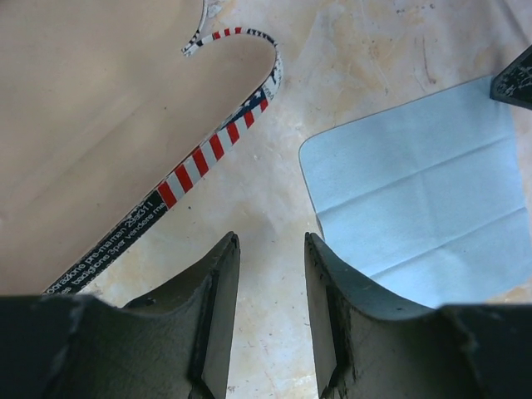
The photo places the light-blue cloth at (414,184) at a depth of 19 cm.
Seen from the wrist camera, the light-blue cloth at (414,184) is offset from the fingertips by 8 cm to the right.
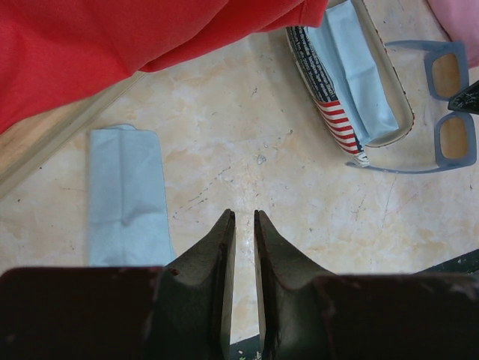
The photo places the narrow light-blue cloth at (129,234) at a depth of 24 cm.
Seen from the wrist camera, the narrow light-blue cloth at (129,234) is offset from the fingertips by 9 cm to the left.
